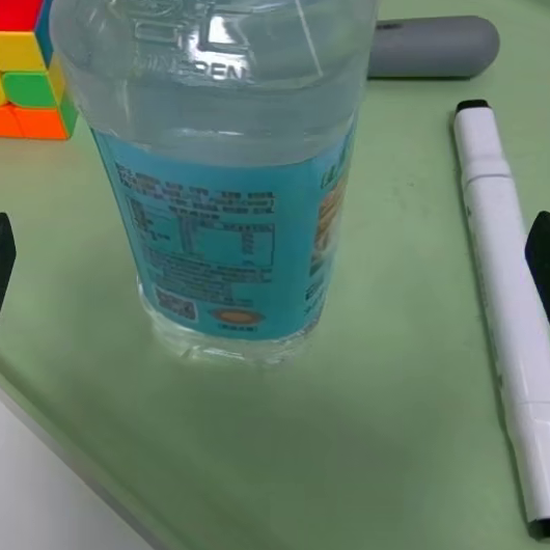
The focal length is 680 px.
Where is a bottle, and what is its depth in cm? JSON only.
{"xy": [216, 3], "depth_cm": 10.9}
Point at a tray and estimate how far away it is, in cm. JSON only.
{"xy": [312, 475], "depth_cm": 19.9}
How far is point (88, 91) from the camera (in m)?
0.125
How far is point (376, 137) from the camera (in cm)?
26.1
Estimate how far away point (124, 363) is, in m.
0.221
